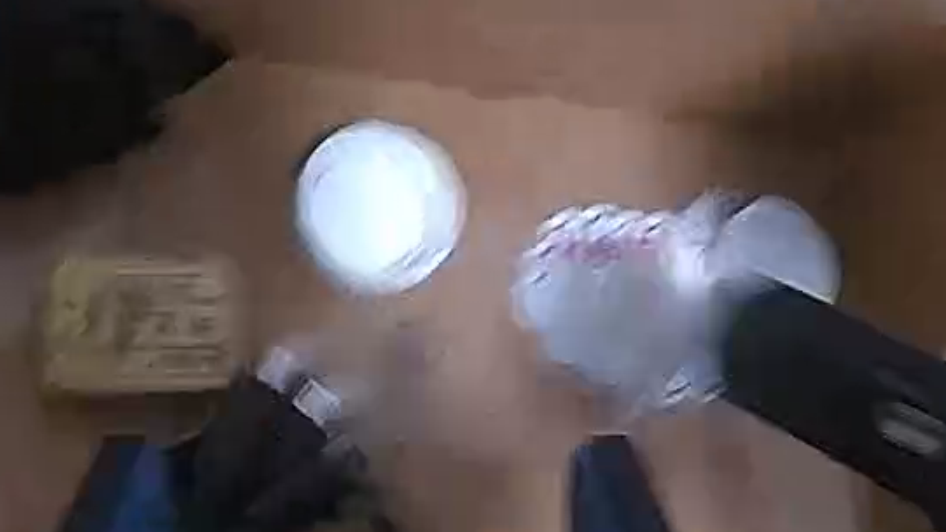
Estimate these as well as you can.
Up or down in the image: which way must the white cap at (378, 207) move to reach the small tan block at (142, 321)?
down
Give the horizontal direction the small tan block at (142, 321) has to move in to be centred in the image.
right
In the robot's view, is the small tan block at (142, 321) narrower than 1 centimeter? Write 1 for yes and 0 for no.
0
quick one: does the small tan block at (142, 321) move right or left to get to the red label?
right
The small tan block at (142, 321) stays put; if you carried the white cap at (378, 207) there, would you move it right or left across the image?
left
